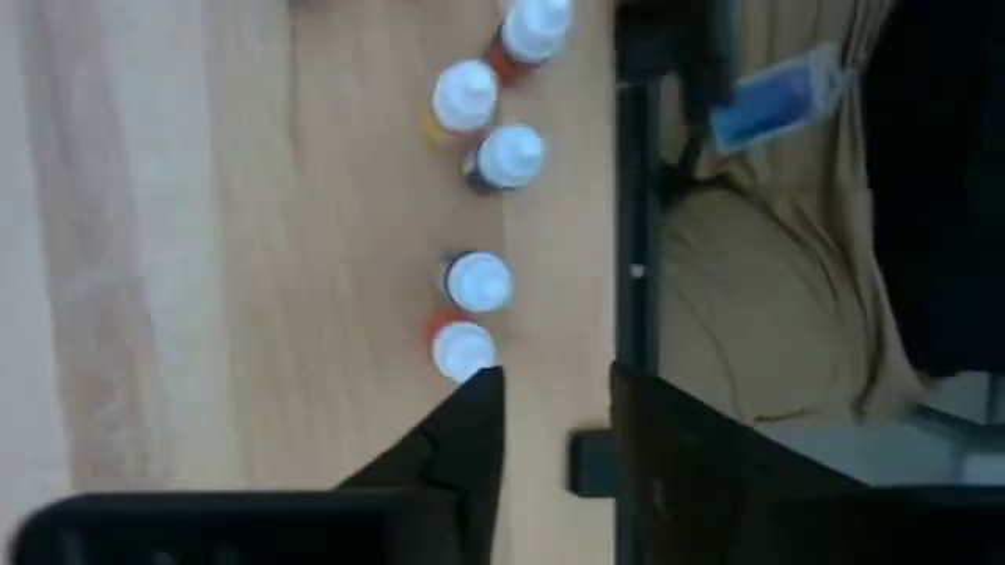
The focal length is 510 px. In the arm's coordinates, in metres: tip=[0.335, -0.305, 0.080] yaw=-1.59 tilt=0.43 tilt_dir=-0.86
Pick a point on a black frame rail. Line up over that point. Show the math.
Black frame rail: pixel (638, 187)
Spot straight below the gripper: (497, 345)
Gap right in the picture ≈ 0.070 m
Gap up in the picture ≈ 0.052 m
Picture right, in the arm's axes = (cos(yaw), sin(yaw)) = (cos(-1.59), sin(-1.59)) = (-0.019, -1.000)
Picture up, in the arm's axes = (-sin(yaw), cos(yaw)) = (1.000, -0.019)
Move = gap right × picture right + gap up × picture up = 0.070 × (-0.019, -1.000) + 0.052 × (1.000, -0.019) = (0.051, -0.071) m
New position = tip + move = (0.335, -0.305) + (0.051, -0.071) = (0.386, -0.376) m
Length of the move = √(0.051² + (-0.071)²) = 0.087 m
Lined up already (within 0.02 m)? 0.087 ≥ 0.02, so no
